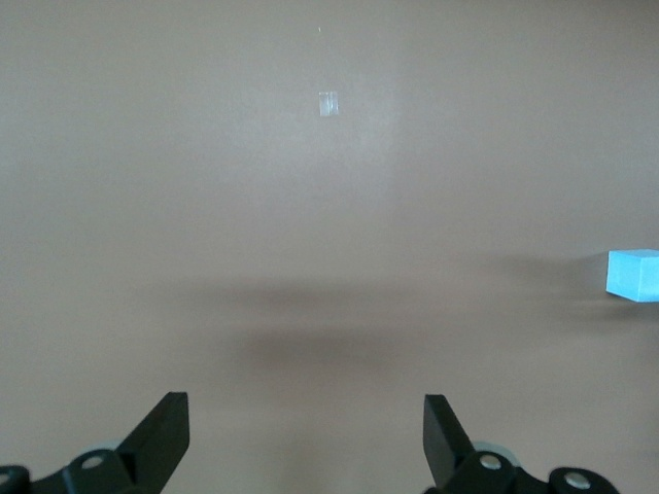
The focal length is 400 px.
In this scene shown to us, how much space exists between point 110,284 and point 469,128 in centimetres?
52.3

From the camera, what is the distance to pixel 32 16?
485mm

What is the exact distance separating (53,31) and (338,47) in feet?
1.155

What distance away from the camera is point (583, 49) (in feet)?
1.690

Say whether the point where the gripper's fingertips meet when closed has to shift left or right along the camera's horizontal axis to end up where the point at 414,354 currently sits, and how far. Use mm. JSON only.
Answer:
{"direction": "right", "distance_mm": 126}

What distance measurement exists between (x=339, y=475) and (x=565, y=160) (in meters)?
0.552

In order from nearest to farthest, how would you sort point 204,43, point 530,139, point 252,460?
point 204,43 < point 530,139 < point 252,460

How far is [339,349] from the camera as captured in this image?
0.561 m

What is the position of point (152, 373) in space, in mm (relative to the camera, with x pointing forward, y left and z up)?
(555, 252, -170)

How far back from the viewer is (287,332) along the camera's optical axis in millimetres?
555

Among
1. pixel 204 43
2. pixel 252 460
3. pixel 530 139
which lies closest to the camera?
pixel 204 43

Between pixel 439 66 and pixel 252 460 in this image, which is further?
pixel 252 460

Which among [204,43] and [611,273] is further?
[611,273]

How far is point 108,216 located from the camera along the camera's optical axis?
1.717ft

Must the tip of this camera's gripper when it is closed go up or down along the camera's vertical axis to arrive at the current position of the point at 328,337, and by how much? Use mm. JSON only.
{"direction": "down", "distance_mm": 57}

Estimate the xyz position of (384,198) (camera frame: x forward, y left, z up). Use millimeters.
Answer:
(533, -69, 71)

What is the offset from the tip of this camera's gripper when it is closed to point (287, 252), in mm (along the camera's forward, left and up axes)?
(375, 50, 61)

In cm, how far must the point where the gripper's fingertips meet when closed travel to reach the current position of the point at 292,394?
43.0

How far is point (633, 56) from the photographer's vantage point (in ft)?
1.703

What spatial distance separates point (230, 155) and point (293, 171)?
0.085 m

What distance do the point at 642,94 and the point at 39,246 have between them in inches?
32.50

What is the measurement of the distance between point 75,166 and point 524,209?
23.56 inches

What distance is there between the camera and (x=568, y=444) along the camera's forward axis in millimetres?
595

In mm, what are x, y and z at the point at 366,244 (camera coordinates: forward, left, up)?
(541, -45, 10)

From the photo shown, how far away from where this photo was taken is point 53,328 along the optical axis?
542 mm

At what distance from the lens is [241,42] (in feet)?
1.635
